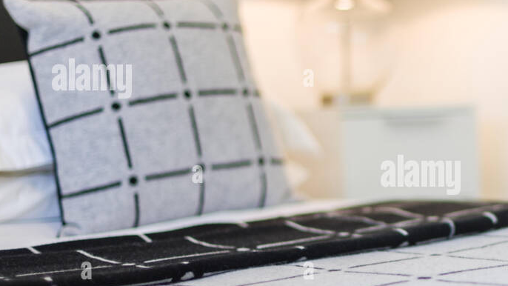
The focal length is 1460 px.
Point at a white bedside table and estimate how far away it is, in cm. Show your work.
Position in the image: (395, 153)
Opposite edges: (308, 164), (475, 153)
Size in the image = sqrt((475 - 308)^2 + (164 - 153)^2) = 167 px
Physical size ≈ 41.5 cm
Depth = focal length * physical size / size in the image = 1460 * 41.5 / 167 = 362.8 cm
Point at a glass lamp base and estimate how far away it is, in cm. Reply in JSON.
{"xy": [346, 41], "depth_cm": 372.7}
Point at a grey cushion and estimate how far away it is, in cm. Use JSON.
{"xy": [149, 109], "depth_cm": 281.1}
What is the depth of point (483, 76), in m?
3.966
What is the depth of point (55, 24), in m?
2.795
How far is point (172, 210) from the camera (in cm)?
281.2
